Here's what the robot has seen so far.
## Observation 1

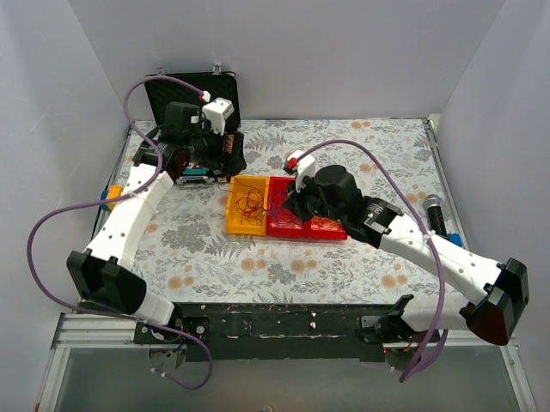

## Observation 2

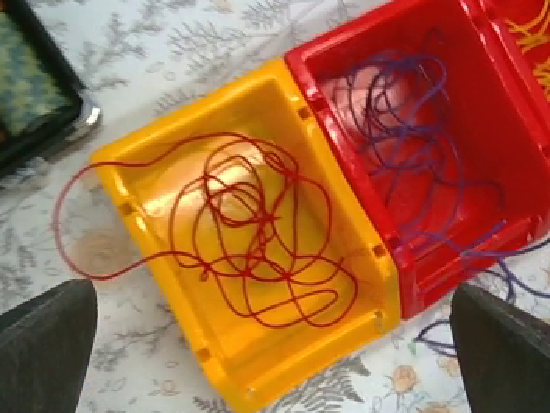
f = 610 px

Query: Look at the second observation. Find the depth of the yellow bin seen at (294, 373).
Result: 37.2 cm
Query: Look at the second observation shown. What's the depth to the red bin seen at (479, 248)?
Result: 39.0 cm
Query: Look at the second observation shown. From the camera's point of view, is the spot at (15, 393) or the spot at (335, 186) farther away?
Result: the spot at (335, 186)
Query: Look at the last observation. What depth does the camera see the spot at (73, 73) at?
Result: 36.9 cm
